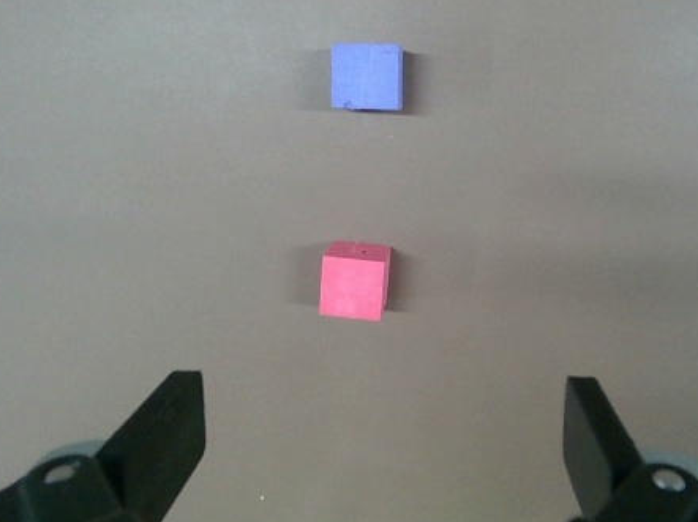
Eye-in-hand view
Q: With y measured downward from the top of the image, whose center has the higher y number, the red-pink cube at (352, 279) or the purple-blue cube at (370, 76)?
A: the red-pink cube
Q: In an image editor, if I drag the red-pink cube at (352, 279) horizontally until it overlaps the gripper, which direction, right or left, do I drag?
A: right
